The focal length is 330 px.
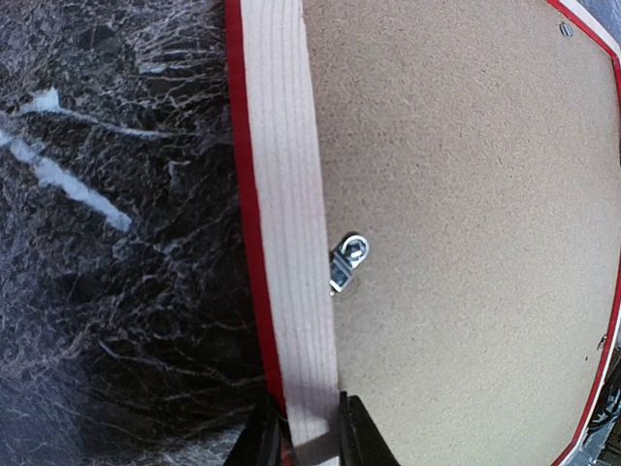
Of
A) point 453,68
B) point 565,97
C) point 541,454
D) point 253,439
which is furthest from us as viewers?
point 541,454

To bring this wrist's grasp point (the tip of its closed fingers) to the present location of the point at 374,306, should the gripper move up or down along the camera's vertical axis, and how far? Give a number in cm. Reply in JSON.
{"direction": "up", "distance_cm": 3.2}

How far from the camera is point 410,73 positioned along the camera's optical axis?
0.300 feet

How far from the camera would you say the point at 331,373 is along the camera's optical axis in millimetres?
83

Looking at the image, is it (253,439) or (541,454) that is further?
(541,454)

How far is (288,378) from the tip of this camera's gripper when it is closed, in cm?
2.3

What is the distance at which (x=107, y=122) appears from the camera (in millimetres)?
72

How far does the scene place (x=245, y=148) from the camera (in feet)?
0.25

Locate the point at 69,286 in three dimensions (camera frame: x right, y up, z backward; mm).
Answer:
(-61, -14, -72)

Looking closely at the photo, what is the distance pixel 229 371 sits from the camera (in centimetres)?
9.3

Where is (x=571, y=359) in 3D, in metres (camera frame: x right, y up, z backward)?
(0.193, -0.090, -0.172)

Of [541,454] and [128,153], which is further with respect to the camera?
[541,454]

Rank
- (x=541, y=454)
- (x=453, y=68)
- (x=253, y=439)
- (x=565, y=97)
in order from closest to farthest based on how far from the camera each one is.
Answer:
(x=253, y=439)
(x=453, y=68)
(x=565, y=97)
(x=541, y=454)

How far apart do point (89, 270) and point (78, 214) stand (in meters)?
0.01

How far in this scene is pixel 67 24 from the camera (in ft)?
0.20

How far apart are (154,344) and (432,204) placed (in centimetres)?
9.3

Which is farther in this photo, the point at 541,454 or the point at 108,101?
the point at 541,454

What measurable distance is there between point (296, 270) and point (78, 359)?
0.07 metres

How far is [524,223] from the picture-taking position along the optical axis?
0.398ft

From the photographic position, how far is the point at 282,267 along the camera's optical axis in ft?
0.25

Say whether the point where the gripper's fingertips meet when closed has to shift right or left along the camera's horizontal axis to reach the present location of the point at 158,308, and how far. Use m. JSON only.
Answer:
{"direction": "left", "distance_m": 0.041}

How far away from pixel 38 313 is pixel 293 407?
0.244 ft

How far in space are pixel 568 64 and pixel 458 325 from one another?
16.4cm

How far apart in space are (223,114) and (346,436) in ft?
0.29

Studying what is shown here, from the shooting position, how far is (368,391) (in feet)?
0.34

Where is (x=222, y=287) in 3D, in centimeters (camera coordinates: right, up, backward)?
(-2.2, -1.5, -8.9)

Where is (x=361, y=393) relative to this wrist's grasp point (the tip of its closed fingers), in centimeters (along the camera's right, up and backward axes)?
(1.7, 0.1, -0.9)
